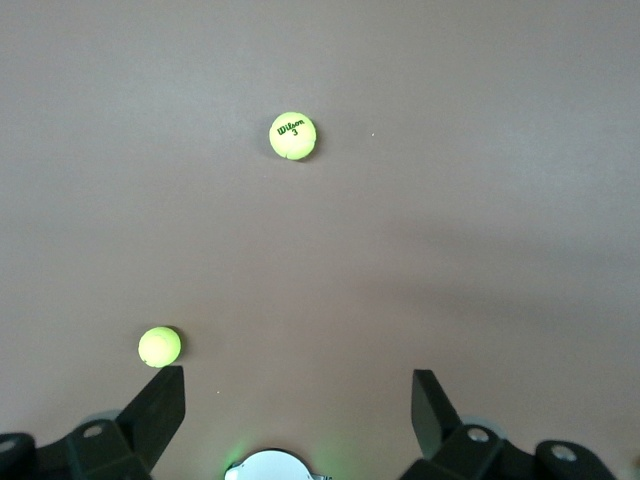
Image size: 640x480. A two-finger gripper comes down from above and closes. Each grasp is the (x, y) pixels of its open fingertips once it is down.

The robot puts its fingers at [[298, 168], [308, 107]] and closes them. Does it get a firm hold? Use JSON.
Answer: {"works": true}

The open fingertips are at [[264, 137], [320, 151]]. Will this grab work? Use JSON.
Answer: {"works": true}

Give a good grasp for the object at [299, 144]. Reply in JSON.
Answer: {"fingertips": [[280, 162], [308, 110]]}

